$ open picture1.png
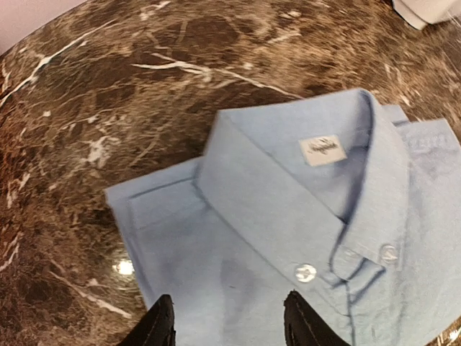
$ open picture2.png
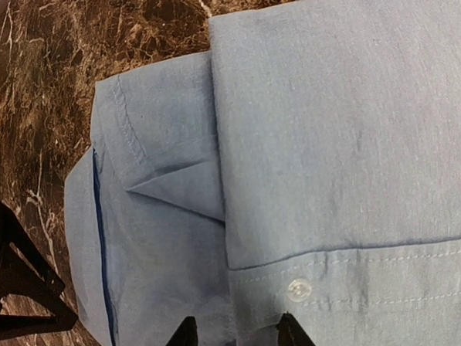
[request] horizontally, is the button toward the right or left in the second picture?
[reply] right
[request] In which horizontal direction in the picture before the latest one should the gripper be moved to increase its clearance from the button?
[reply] left
